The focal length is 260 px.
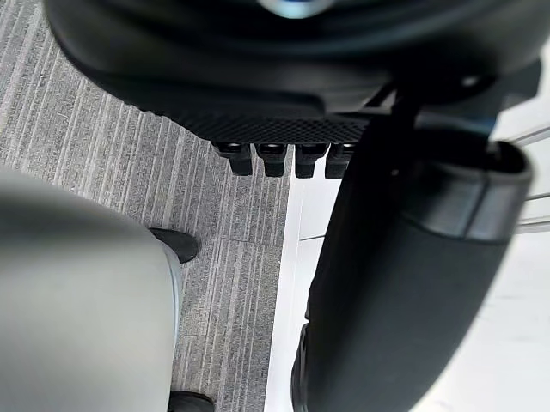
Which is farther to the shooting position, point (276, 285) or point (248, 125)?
point (276, 285)

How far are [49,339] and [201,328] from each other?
1.573 feet

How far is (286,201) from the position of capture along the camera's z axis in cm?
66.4

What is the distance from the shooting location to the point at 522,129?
20.2 centimetres

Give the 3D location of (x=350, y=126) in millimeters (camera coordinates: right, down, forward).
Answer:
(15, -22, 63)

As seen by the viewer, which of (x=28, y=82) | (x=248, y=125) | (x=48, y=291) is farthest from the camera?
(x=28, y=82)

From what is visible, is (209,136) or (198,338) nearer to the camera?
(209,136)

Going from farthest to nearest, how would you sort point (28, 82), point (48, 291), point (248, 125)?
point (28, 82)
point (48, 291)
point (248, 125)

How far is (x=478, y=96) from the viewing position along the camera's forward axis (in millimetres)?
47

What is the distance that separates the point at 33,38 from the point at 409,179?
32.33 inches

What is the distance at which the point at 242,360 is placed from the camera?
22.46 inches

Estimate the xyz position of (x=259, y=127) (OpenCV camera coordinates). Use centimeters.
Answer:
(-0.8, -2.6, 7.3)

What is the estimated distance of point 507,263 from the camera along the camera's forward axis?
197mm

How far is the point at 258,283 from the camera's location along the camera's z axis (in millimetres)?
607

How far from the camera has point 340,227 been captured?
5.3cm

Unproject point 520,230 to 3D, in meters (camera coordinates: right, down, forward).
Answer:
(0.174, 0.010, 0.192)

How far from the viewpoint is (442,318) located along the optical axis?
0.050 metres

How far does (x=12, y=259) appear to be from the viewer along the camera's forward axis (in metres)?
0.115

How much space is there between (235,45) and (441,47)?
34mm

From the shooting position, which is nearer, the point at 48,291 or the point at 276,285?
the point at 48,291

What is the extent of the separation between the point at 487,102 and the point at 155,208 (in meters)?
0.595

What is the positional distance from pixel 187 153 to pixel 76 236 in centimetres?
48.2

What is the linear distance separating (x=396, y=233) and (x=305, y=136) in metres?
0.044
